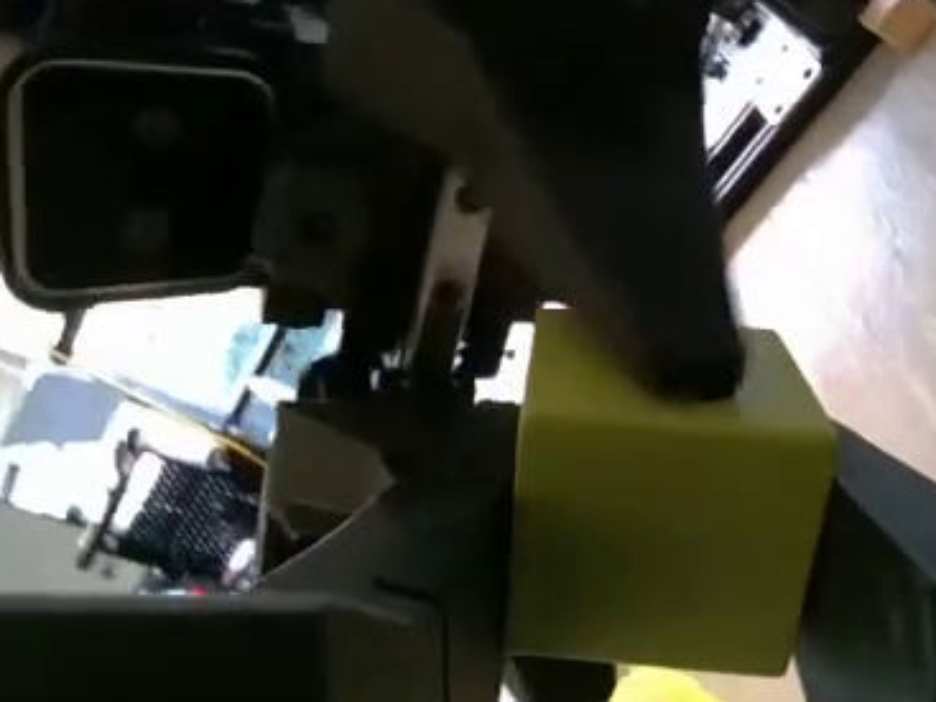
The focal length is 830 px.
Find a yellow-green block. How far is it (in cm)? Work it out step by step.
Pixel: (669, 491)
Endpoints: (515, 479), (822, 510)
Apparent size = √((822 - 515)² + (510 - 479)²) = 309 px
Physical size ≈ 3.0 cm
Distance from the camera = focal length · physical size / apparent size = 830 · 3.0 / 309 = 8.1 cm
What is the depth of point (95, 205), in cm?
14.7
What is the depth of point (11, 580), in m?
3.758
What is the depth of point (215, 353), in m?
3.619
